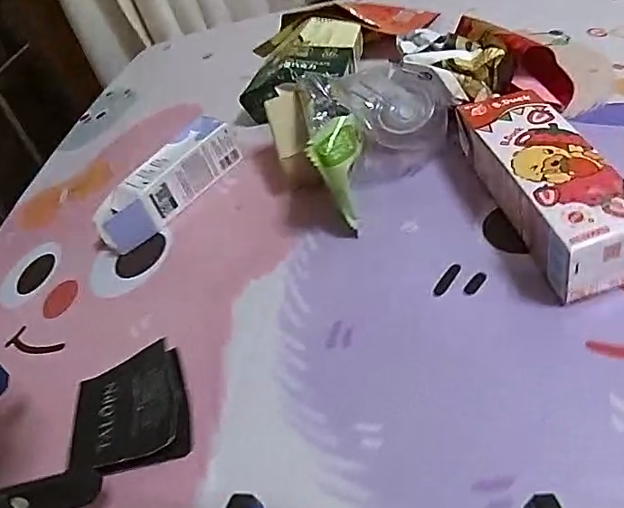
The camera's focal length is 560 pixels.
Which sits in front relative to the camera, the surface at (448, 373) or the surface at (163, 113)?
surface at (448, 373)
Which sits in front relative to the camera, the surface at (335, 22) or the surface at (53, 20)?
surface at (335, 22)
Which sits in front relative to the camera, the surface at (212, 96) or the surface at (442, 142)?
surface at (442, 142)
